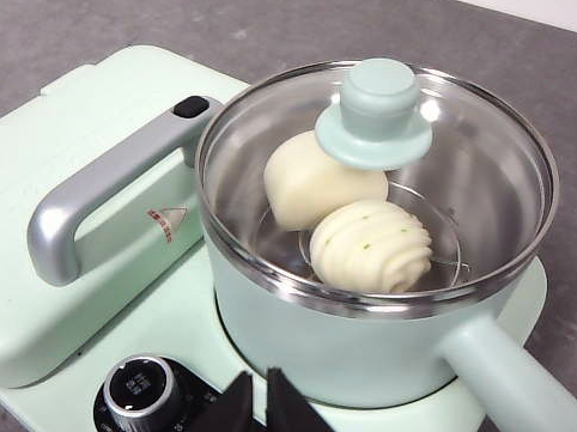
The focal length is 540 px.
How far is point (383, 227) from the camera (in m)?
0.249
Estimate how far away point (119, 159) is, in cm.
27.8
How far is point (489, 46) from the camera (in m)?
0.567
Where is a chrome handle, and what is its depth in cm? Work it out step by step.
Position in the image: (177, 128)
Edge pixels: (33, 264), (203, 97)
Size in the image = √((203 − 33)² + (264 − 97)²) = 238 px
True size ≈ 13.1 cm
Depth = focal length × true size ÷ size in the image = 540 × 13.1 ÷ 238 = 29.7 cm
